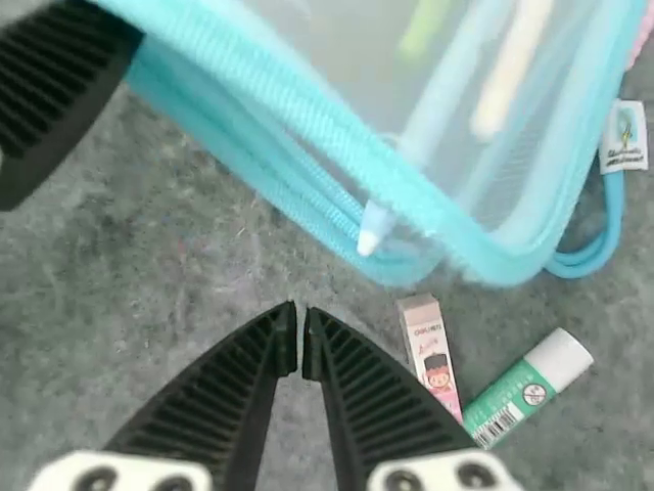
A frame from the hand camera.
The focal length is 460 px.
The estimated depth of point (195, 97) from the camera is 0.120 metres.
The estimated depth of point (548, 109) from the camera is 0.143 metres.
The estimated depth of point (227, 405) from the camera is 0.091 metres.
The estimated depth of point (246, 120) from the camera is 0.125 metres.
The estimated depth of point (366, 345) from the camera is 0.114 metres.
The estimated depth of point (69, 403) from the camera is 0.202 metres.
